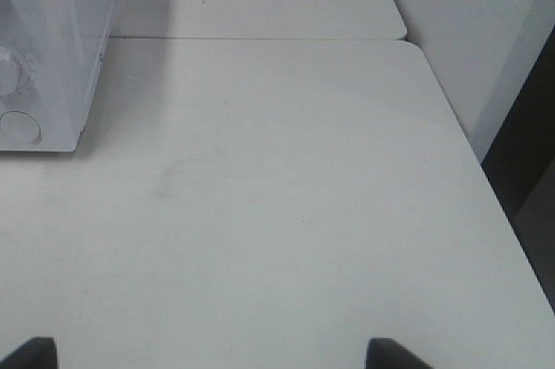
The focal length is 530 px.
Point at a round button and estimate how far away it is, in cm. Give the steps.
Position in the image: (19, 127)
Edge pixels: (0, 126), (38, 126)
Size in pixels = 38 - 0 = 38 px
Physical size ~ 3.5 cm
Distance from the camera = focal length * physical size / size in pixels = 530 * 3.5 / 38 = 48.8 cm
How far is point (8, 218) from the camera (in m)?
0.48
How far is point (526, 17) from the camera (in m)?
0.49
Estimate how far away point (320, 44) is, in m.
0.69
